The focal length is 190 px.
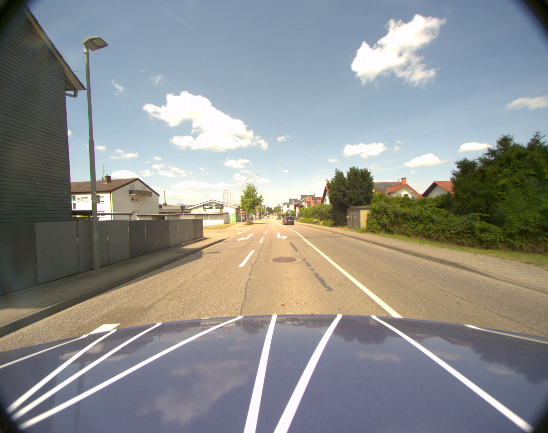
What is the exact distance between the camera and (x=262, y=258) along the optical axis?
7.97m

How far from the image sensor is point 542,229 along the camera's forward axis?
38.4ft

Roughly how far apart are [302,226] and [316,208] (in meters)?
4.97

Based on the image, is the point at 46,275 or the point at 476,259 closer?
the point at 46,275

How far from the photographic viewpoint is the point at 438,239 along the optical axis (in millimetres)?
13347

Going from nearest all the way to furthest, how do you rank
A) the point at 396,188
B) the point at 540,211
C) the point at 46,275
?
the point at 46,275 → the point at 540,211 → the point at 396,188

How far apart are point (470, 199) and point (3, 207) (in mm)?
23604

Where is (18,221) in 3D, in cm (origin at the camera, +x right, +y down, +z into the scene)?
(-837, 8, 628)

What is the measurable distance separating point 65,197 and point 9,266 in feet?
16.5

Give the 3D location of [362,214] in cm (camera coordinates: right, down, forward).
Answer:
(797, -40, 1751)

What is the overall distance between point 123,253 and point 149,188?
45.9 meters

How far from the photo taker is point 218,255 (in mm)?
9022

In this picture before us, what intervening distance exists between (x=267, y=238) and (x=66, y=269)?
10.8 metres

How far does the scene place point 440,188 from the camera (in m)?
38.9

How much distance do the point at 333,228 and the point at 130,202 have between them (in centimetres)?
4189

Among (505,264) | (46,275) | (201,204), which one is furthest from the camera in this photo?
(201,204)

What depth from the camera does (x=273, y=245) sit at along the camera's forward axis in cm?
1115

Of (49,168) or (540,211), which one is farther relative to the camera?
(540,211)

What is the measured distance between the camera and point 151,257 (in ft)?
26.8

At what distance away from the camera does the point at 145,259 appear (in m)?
7.75

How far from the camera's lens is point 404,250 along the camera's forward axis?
8218 mm

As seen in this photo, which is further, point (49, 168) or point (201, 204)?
point (201, 204)

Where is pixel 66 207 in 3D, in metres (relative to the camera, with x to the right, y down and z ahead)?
(-8.30, -0.44, 7.63)
